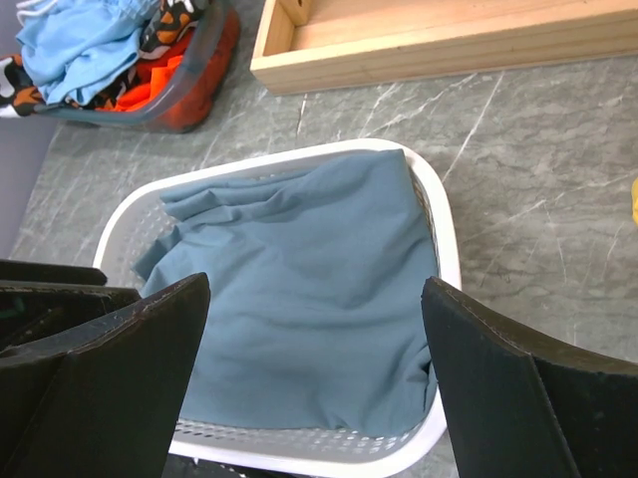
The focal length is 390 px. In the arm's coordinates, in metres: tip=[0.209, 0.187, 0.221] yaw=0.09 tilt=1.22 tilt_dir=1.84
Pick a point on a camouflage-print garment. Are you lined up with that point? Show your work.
Camouflage-print garment: pixel (177, 15)
Going straight down, the gripper lands at: (416, 322)
Gap right in the image ≈ -0.228 m
Gap up in the image ≈ 0.337 m
Image right, in the arm's axes = (cos(yaw), sin(yaw)) = (cos(0.09), sin(0.09)) = (0.996, 0.090)
Image up, in the arm's axes = (-sin(yaw), cos(yaw)) = (-0.090, 0.996)
Move = gap right × image right + gap up × image up = -0.228 × (0.996, 0.090) + 0.337 × (-0.090, 0.996) = (-0.257, 0.315) m
Target = tip + move = (0.209, 0.187) + (-0.257, 0.315) = (-0.048, 0.502) m
Distance to move = √((-0.257)² + 0.315²) = 0.407 m
Lined up (within 0.02 m)? 0.407 ≥ 0.02, so no
